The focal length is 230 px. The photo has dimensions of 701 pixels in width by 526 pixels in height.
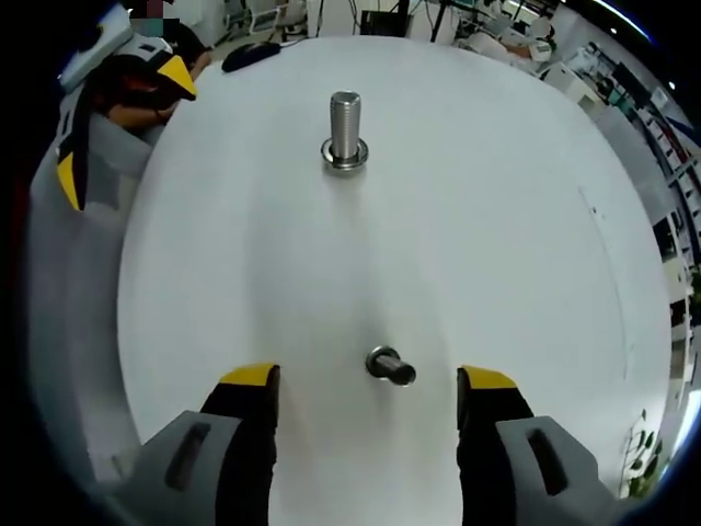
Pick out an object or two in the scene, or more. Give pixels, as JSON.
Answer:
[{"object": "washer ring", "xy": [360, 156]}]

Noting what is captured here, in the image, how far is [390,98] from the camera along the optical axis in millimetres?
215

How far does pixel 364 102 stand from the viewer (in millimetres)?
208

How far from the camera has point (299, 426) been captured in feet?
0.388

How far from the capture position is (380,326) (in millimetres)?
141

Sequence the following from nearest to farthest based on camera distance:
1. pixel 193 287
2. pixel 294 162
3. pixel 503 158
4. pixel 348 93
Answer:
pixel 348 93 < pixel 193 287 < pixel 294 162 < pixel 503 158

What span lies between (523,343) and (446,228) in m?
0.110

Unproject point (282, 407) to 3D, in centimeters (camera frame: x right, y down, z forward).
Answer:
(-4.8, 8.7, 12.2)

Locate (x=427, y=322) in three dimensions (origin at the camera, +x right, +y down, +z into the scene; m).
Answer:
(0.045, 0.035, 0.143)

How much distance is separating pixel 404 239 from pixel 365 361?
0.281 ft

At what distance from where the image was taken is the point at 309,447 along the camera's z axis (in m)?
0.114

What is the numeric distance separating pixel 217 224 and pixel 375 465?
20.9 centimetres

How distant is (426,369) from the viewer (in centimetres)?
13.4

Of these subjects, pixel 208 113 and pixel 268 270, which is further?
pixel 208 113

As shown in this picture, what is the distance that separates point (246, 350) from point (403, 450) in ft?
0.402

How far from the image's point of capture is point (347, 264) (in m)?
0.152

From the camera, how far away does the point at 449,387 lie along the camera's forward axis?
0.130 m

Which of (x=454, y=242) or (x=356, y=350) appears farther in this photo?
(x=454, y=242)
